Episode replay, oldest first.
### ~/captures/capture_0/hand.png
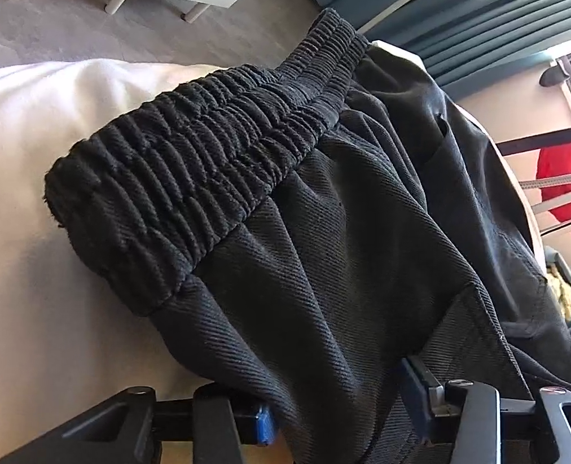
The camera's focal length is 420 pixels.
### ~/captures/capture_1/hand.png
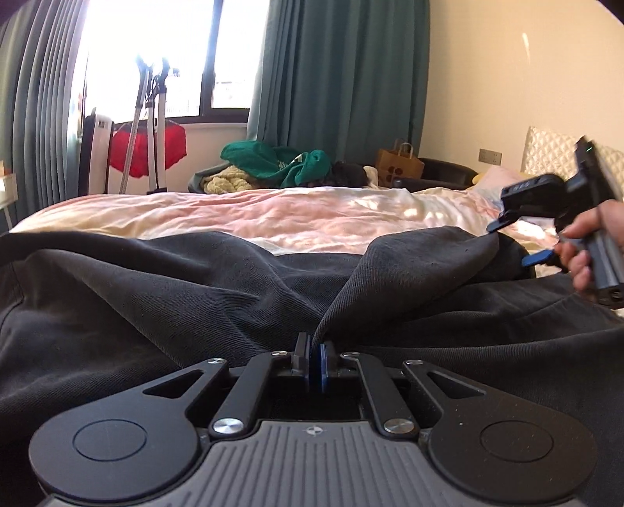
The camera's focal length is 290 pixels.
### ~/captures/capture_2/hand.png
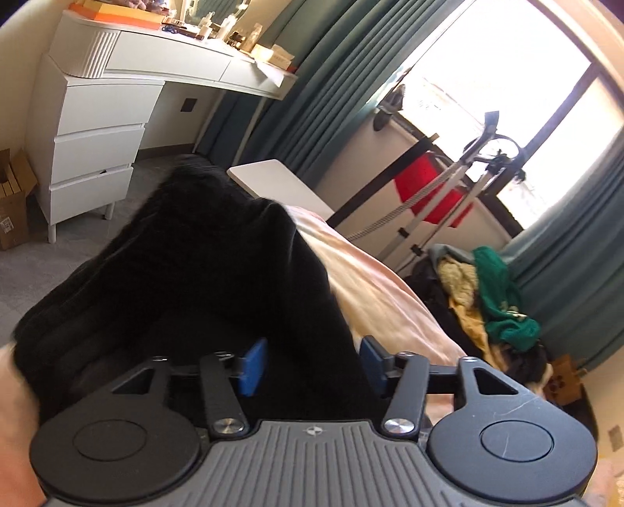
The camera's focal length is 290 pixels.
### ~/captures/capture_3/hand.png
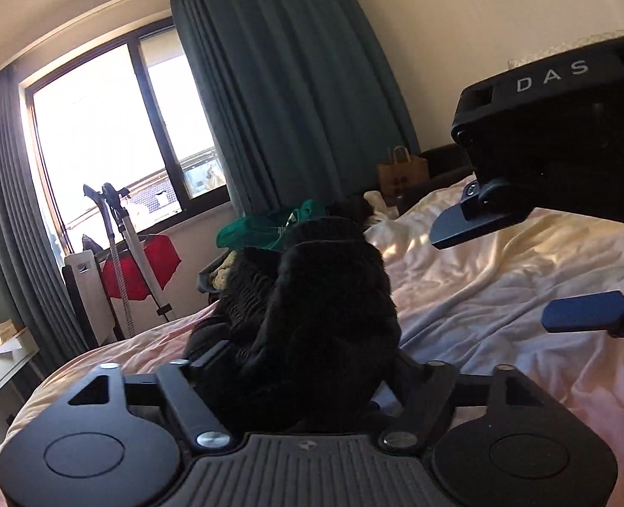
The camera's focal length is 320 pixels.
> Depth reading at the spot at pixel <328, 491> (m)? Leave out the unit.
0.044
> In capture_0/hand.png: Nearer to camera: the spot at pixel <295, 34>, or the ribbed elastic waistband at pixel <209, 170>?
ribbed elastic waistband at pixel <209, 170>
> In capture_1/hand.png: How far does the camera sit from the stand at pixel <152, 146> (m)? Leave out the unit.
0.962
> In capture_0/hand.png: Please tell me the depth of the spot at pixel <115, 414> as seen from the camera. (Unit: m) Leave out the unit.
0.087
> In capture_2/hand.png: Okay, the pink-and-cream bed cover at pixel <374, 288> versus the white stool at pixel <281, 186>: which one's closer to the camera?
pink-and-cream bed cover
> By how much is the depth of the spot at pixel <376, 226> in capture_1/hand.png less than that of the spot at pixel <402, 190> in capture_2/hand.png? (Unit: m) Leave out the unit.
0.666
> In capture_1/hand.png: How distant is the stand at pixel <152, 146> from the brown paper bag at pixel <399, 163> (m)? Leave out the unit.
1.377
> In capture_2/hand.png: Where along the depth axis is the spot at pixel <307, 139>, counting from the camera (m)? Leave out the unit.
1.496
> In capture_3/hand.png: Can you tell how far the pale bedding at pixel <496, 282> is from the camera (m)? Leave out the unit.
0.340
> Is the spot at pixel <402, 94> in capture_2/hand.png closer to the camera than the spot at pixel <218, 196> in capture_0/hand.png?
Nope.
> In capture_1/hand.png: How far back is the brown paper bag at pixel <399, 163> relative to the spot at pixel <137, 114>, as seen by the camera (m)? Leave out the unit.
0.781
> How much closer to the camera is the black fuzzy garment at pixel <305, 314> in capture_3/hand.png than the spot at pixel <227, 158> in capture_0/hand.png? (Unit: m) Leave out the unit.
0.029
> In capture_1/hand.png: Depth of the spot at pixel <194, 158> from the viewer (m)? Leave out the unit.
1.508
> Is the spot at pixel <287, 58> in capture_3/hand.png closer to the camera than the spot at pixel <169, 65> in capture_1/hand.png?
Nope.
